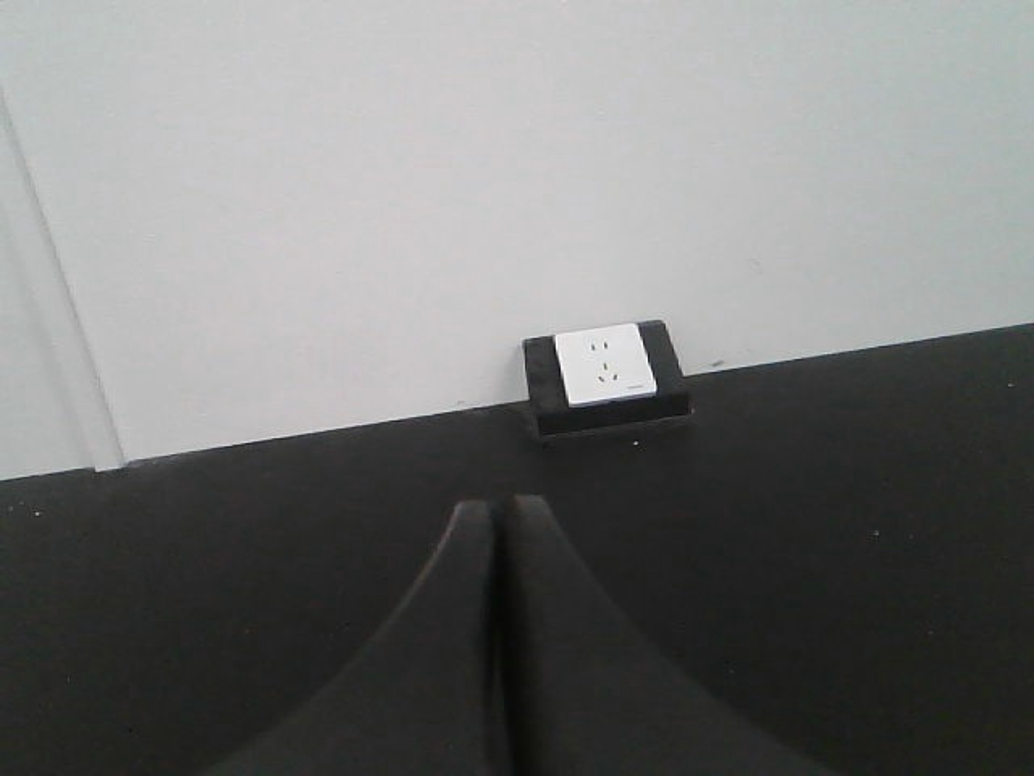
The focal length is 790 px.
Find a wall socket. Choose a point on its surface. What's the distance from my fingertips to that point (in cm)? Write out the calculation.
Where the fingertips would meet: pixel (507, 547), depth ≈ 12.0 cm
Wall socket: pixel (605, 362), depth ≈ 76.6 cm
Forward = object depth − fingertip depth = 76.6 − 12.0 = 64.6 cm
Right of the fingertips ≈ 9.6 cm
Down from the fingertips ≈ -1.8 cm
Straight-line distance = √(forward² + right² + down²) = √(64.6² + 9.6² + (-1.8)²) = 65.3 cm
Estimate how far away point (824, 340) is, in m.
0.837
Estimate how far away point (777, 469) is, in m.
0.635
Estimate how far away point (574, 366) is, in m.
0.767
